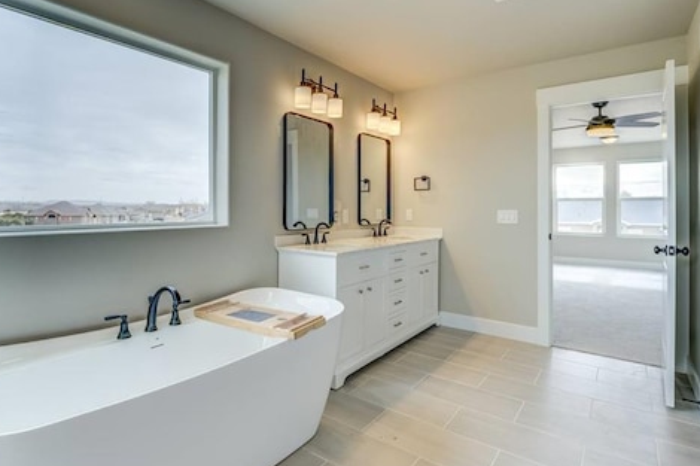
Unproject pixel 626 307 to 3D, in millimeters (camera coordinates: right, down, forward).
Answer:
(3260, 859, 5145)

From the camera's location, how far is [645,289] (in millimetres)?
6250

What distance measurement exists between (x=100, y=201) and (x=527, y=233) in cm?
341

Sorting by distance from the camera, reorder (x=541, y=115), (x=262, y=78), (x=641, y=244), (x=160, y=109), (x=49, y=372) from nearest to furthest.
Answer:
(x=49, y=372) < (x=160, y=109) < (x=262, y=78) < (x=541, y=115) < (x=641, y=244)

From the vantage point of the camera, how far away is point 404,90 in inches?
167

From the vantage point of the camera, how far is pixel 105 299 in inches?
74.4

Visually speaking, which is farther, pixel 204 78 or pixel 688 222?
pixel 688 222

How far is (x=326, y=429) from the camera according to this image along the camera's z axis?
2.22 metres

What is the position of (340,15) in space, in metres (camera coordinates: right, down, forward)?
(-0.07, -1.47, 2.55)

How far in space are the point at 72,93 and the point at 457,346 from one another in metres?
3.38

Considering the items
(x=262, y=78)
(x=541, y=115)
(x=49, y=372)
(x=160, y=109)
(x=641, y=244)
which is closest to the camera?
(x=49, y=372)

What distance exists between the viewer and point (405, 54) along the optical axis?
3.24 metres

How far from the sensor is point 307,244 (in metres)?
3.12

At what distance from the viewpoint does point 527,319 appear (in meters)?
3.77

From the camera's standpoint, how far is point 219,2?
7.56ft

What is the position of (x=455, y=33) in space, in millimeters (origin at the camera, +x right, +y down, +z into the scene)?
(761, -1484, 2889)

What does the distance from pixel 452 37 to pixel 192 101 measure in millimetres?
1976

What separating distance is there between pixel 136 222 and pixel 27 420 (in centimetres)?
101

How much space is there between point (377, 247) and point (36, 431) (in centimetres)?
233

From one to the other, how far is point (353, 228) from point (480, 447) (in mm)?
2094

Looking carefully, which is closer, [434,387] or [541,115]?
[434,387]

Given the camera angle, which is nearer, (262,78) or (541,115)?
(262,78)

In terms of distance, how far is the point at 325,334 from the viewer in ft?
6.55
